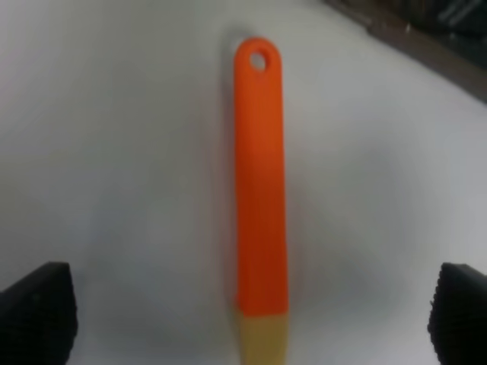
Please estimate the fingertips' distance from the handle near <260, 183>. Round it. approx. 0.03 m
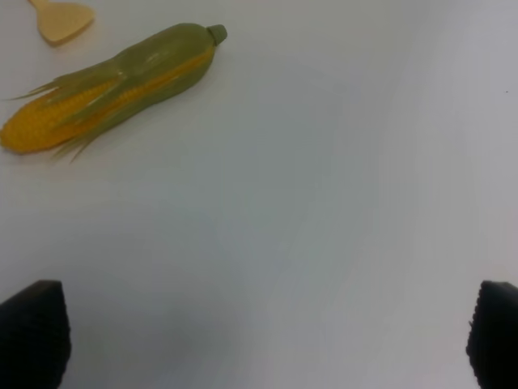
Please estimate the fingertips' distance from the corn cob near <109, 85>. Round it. approx. 0.32 m
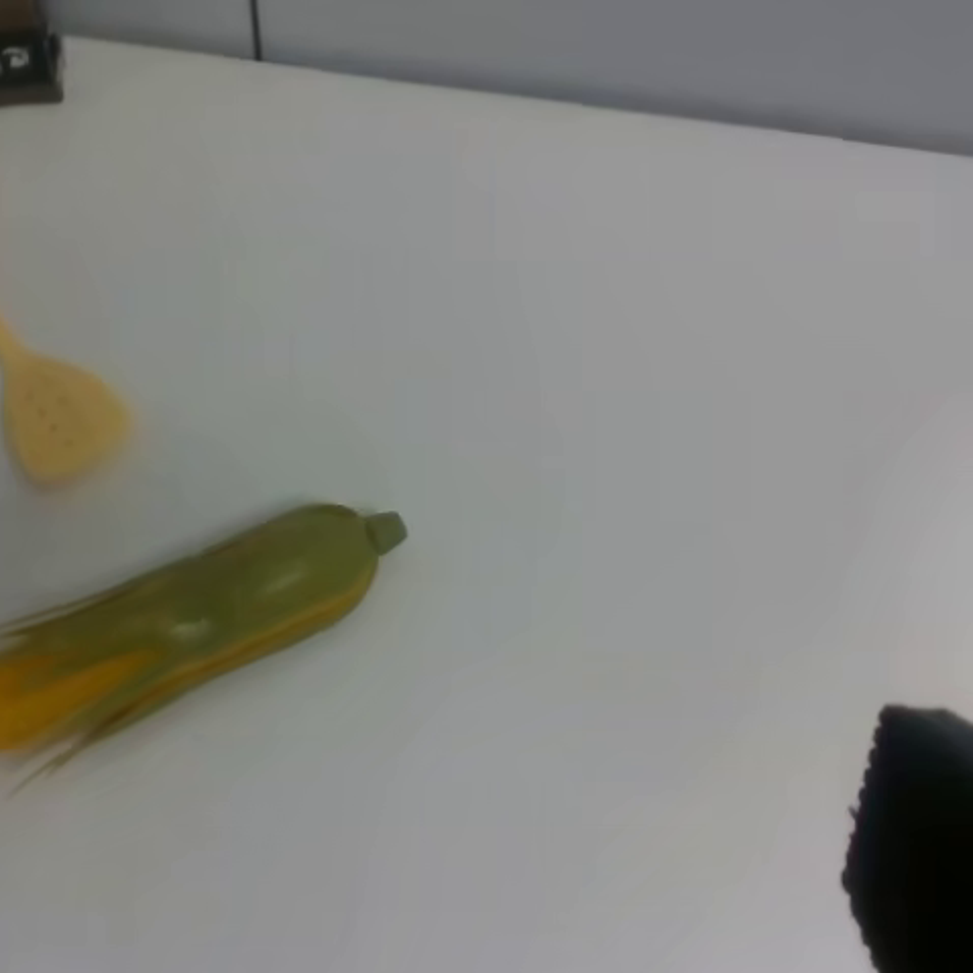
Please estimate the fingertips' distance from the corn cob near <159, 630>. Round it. approx. 0.35 m
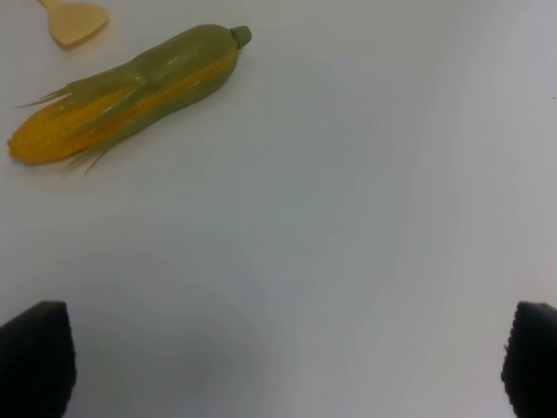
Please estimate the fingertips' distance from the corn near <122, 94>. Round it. approx. 0.32 m
